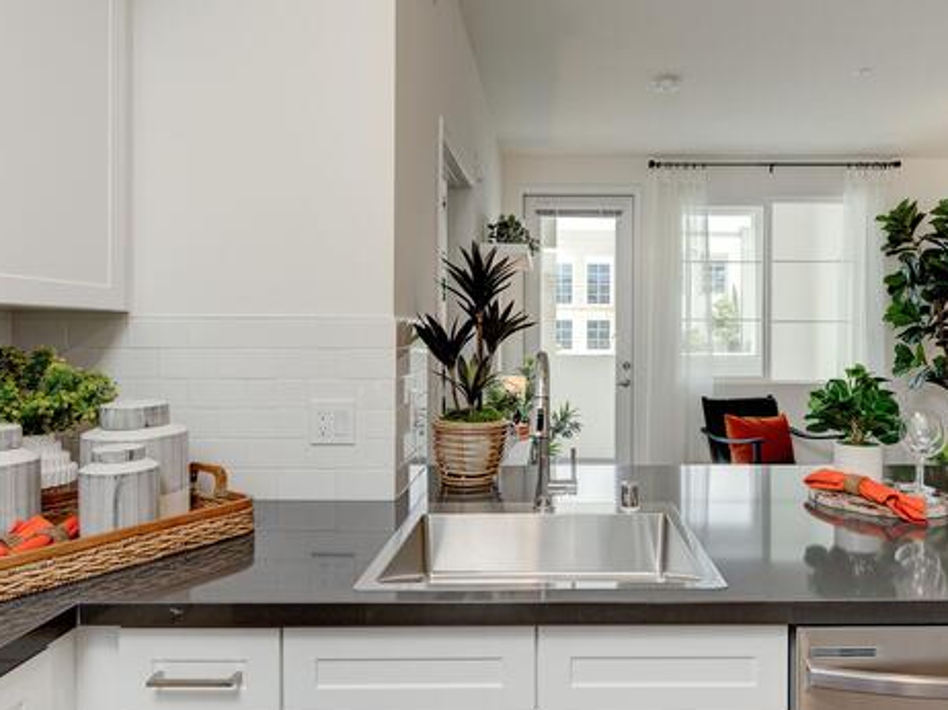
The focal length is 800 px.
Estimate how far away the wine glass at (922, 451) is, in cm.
177.3
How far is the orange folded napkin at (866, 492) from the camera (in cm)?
159.5
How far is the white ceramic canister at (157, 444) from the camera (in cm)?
141.5
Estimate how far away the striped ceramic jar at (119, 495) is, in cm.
128.9
